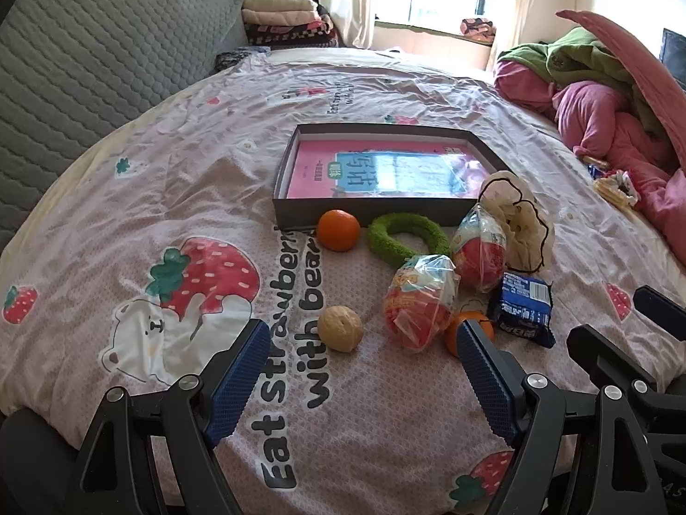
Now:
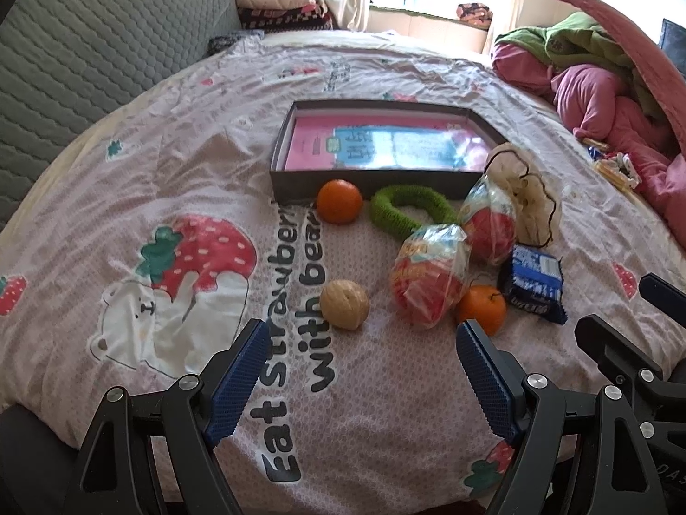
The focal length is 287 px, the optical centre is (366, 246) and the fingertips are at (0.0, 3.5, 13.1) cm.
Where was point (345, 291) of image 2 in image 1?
[340, 317]
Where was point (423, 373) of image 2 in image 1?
[411, 393]
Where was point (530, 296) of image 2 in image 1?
[518, 321]
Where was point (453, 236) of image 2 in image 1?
[443, 267]
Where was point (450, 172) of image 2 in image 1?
[447, 199]
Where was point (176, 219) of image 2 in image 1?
[183, 242]
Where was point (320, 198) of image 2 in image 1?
[320, 226]
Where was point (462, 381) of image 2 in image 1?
[448, 401]
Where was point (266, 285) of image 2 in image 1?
[269, 308]
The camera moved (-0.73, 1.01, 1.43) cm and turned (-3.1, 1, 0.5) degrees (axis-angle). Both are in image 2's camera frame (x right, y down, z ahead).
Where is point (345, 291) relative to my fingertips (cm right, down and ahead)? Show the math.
Match in image 1: (340, 317)
Lens distortion: too large to triangulate
Depth ≈ 18.2 cm
Right of the camera = (x - centre x) * depth / focal length = (345 - 366) * 18.2 / 287 = -1.3 cm
Down from the camera = (y - centre y) * depth / focal length = (291 - 246) * 18.2 / 287 = 2.9 cm
Offset = (right, down, depth) - fingertips = (-1.3, 2.9, 18.2) - (0.0, 3.5, 13.1) = (-1.3, -0.6, 5.1) cm
Between the fingers? no
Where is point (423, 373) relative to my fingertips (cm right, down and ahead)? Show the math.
Match in image 1: (411, 393)
Lens distortion: large, but it has little effect on this depth
With the camera's turn undone = (411, 393) rotated by (3.1, -1, -0.5) degrees = (406, 373)
Parallax in x = 406 - 423 = -17 px
Pixels from centre = 406 - 366 = 40 px
Depth = (focal length * move right - pixels from centre * move ahead) / parallax = (287 * (-0.73) - 40 * 1.43) / (-17) = (-209.51 - 57.2) / (-17) = -266.71 / (-17) = 15.7 cm
Right of the camera ≈ 3.4 cm
Down from the camera ≈ 7.6 cm
Offset = (right, down, depth) - fingertips = (3.4, 7.6, 15.7) - (0.0, 3.5, 13.1) = (3.4, 4.1, 2.6) cm
Between the fingers? no
